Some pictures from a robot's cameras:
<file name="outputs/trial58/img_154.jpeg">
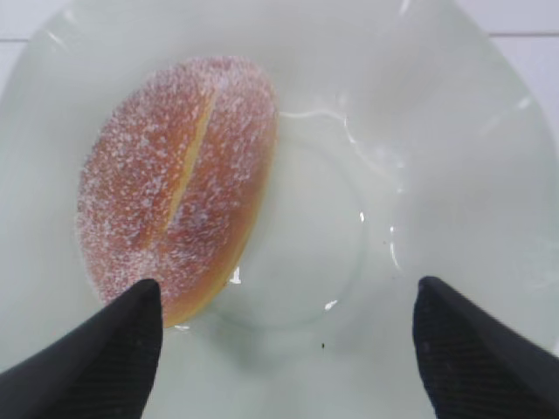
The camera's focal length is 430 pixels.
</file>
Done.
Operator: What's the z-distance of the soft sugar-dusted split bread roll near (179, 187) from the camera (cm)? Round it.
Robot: 15
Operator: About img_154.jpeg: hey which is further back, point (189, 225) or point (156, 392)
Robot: point (156, 392)
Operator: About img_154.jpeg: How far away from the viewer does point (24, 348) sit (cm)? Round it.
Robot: 20
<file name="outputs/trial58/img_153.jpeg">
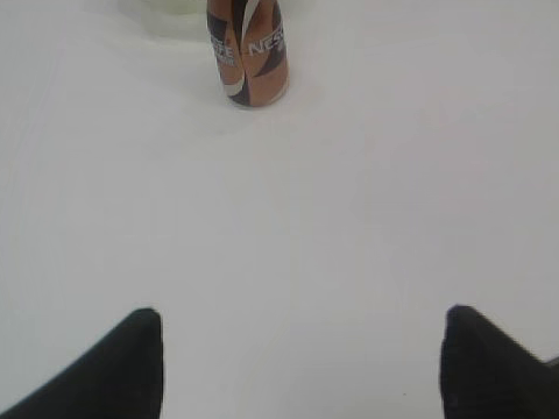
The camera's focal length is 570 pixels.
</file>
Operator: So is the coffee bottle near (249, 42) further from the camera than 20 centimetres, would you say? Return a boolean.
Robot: true
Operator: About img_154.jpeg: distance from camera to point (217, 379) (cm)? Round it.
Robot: 20
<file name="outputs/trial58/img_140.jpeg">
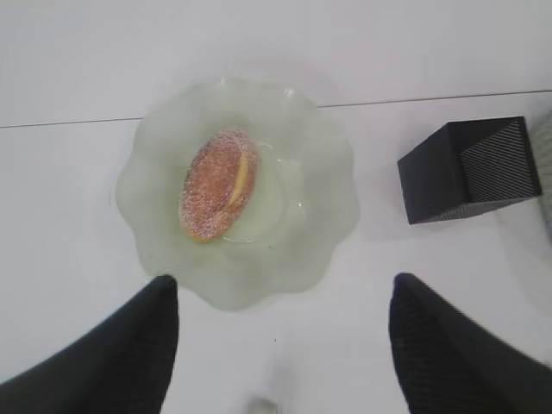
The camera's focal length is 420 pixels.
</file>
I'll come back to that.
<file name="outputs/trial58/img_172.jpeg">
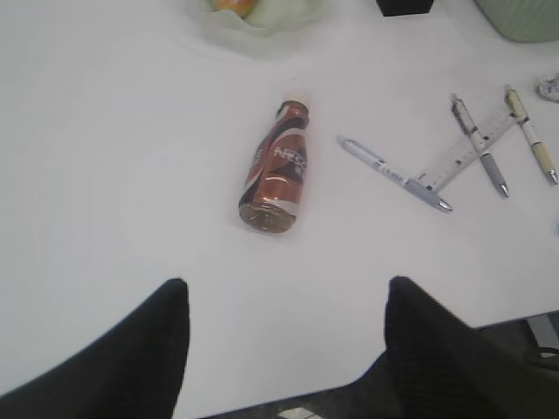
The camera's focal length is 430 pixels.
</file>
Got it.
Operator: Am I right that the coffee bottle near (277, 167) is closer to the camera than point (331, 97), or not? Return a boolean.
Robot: true
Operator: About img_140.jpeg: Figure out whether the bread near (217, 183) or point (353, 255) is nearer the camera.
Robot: bread near (217, 183)
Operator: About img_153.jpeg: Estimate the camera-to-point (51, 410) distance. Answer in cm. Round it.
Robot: 8
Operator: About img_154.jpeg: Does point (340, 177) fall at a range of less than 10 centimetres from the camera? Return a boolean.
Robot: false
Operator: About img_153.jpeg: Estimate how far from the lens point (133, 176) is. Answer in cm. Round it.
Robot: 45
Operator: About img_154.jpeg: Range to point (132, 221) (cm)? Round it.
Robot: 16
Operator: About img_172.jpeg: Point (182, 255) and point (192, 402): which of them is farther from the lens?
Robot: point (182, 255)
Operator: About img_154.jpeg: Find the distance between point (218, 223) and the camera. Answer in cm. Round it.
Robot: 15
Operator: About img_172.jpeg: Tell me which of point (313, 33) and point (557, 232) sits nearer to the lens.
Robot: point (557, 232)
